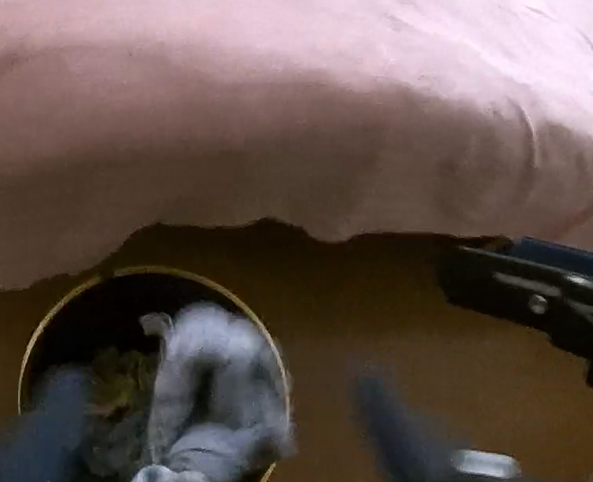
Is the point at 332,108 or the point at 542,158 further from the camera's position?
the point at 542,158

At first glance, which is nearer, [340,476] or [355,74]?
[355,74]

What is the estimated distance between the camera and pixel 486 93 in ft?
1.413

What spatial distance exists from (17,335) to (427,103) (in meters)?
0.543

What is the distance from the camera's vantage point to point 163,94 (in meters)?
0.298

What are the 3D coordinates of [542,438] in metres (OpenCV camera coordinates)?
(0.524, 0.395, 0.850)

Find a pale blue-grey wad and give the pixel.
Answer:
[195, 444]

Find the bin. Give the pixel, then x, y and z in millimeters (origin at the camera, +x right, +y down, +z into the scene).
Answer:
[61, 334], at (-212, 86, 397)

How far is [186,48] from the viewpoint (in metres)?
0.307

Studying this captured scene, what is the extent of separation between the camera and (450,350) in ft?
2.729

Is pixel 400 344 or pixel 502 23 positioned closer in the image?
pixel 502 23

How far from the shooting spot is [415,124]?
38.7 centimetres

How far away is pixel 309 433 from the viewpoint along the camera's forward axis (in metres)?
0.663

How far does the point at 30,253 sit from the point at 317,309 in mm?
475

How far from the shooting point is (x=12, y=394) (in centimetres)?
50.7

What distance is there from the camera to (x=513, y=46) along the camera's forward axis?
23.40 inches

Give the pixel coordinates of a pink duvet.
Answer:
[187,11]

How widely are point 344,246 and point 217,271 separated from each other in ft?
0.750

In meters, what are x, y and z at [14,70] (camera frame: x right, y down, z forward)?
(-0.179, -0.114, 0.261)

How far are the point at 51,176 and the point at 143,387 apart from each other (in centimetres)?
31.2
